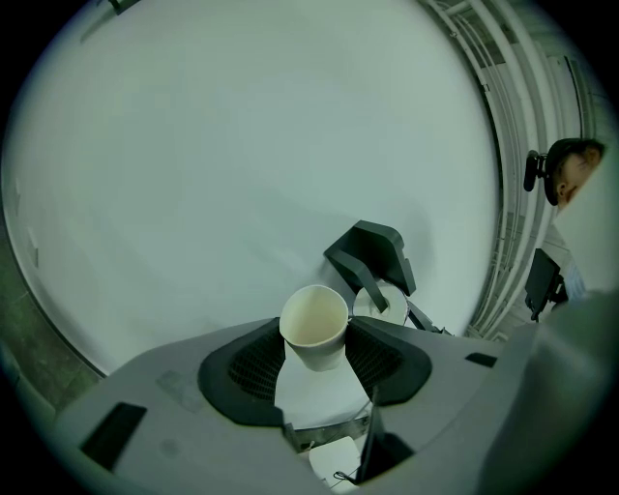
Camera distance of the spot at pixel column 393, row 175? approx. 10.7 inches
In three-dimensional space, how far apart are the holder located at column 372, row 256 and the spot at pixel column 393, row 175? approx. 7.2 inches
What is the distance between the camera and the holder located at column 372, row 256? approx. 11.8 inches
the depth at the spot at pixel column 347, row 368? approx. 16.9 inches
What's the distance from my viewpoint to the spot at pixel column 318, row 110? approx. 7.5 inches
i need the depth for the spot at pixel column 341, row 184 approx. 9.5 inches
